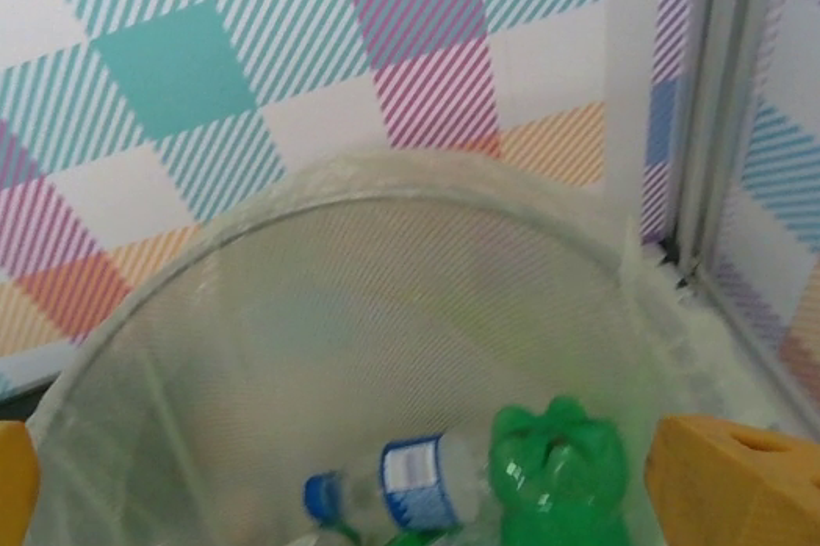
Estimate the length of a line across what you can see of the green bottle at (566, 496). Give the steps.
True span ≈ 5.3 cm
Endpoints: (499, 500), (624, 493)
Span in the image = sqrt((624 - 499)^2 + (500 - 493)^2) = 125 px
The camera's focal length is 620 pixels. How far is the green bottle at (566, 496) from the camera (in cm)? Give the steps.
Distance = focal length * true span / span in the image = 620 * 5.3 / 125 = 26.3 cm
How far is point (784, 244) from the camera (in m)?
0.477
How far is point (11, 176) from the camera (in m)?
0.469
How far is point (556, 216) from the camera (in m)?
0.257
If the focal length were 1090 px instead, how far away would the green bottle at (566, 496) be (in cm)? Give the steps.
Distance = focal length * true span / span in the image = 1090 * 5.3 / 125 = 46.2 cm
